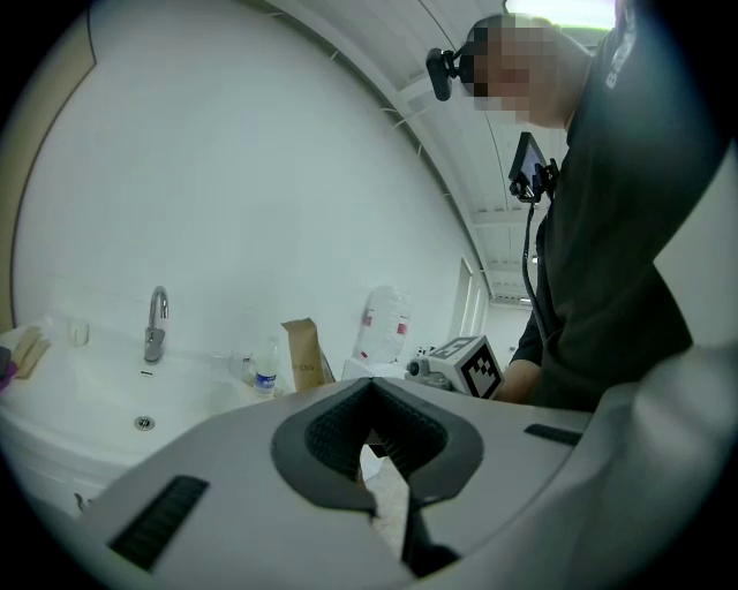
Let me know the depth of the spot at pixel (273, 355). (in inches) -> 19.0 inches
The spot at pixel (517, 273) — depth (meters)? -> 3.320 meters
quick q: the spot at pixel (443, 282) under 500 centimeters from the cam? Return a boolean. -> true
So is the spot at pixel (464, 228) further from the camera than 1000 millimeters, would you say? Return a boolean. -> true
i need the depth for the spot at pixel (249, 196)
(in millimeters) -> 586 millimeters
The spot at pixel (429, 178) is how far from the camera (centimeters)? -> 168.9 centimeters
